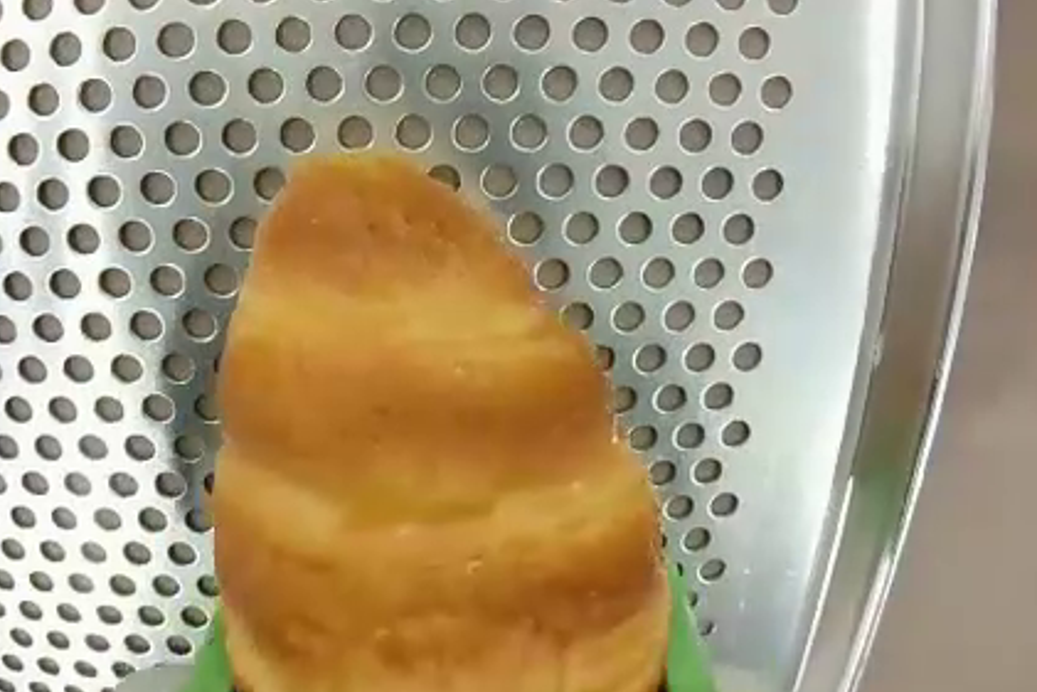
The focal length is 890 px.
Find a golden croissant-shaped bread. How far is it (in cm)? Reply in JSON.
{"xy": [447, 602], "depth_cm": 9.3}
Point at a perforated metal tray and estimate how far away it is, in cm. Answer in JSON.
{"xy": [20, 11], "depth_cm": 11.0}
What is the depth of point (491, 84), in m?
0.120
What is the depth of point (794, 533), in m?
0.150
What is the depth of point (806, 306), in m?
0.134
